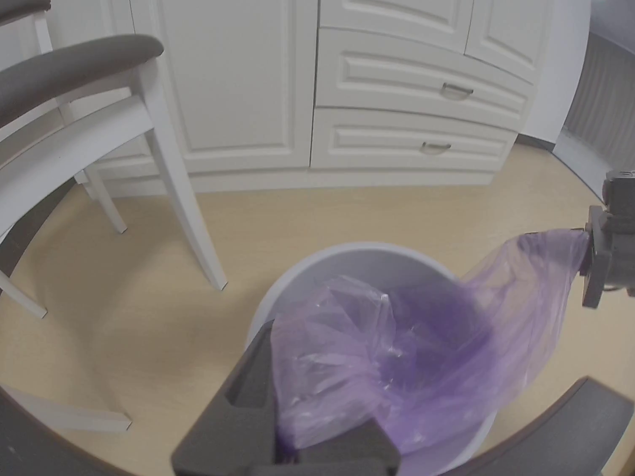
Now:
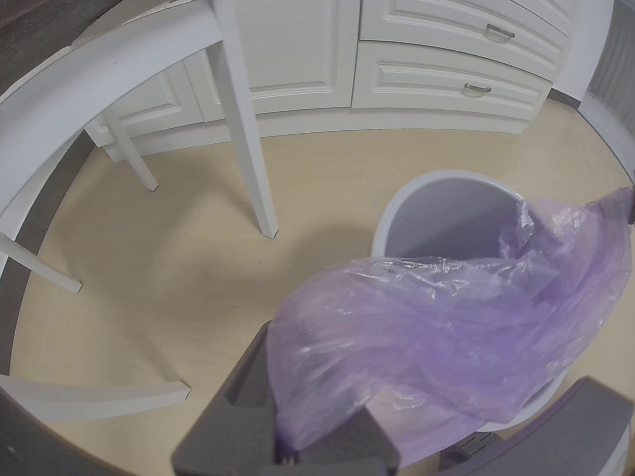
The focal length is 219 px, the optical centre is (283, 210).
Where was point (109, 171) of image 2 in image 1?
[85, 208]
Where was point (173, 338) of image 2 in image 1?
[120, 373]
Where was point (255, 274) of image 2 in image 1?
[200, 322]
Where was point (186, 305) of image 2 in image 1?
[135, 344]
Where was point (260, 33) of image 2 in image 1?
[225, 98]
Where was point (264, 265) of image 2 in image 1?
[209, 315]
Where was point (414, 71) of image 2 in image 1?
[370, 133]
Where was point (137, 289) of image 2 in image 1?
[95, 324]
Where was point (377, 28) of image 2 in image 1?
[332, 95]
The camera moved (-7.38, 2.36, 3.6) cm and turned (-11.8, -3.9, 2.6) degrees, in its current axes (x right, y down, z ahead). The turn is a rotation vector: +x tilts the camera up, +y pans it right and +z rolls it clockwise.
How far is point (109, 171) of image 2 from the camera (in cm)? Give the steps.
In image 1: (85, 208)
Lens distortion: too large to triangulate
Depth by eye ~ 62.4 cm
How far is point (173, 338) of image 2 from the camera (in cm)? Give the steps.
In image 1: (120, 373)
Lens distortion: too large to triangulate
Depth by eye ~ 33.1 cm
